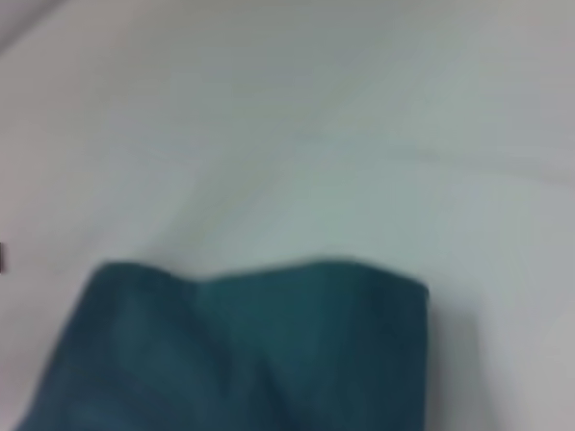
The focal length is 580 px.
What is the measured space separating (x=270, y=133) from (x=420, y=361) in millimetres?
281

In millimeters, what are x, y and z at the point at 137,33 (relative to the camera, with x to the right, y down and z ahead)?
(-200, -244, 790)

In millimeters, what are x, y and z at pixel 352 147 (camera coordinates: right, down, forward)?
(57, -59, 506)

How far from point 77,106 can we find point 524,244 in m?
0.54

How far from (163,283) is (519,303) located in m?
0.26

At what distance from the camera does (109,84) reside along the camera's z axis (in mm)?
718

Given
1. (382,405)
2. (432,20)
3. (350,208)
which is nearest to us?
(382,405)

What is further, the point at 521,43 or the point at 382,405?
the point at 521,43

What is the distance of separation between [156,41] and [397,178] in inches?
16.96

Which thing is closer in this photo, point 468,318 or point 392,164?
point 468,318

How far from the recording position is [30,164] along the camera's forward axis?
0.65m

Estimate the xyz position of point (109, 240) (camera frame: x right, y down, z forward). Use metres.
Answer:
(-0.158, 0.023, 0.525)

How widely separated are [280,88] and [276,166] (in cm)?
11.7

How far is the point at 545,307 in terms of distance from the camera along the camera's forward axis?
357 millimetres

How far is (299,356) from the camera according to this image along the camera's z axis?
1.196 ft

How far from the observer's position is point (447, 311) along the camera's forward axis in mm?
375

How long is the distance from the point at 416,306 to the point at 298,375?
0.09 m

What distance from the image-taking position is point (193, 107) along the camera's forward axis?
627mm

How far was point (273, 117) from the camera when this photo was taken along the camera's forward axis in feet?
1.87

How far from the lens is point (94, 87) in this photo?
0.73 meters

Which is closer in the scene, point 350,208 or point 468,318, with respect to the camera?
point 468,318

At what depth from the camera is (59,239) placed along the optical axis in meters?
0.55

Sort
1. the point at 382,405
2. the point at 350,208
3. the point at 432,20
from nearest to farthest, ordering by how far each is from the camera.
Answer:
the point at 382,405
the point at 350,208
the point at 432,20
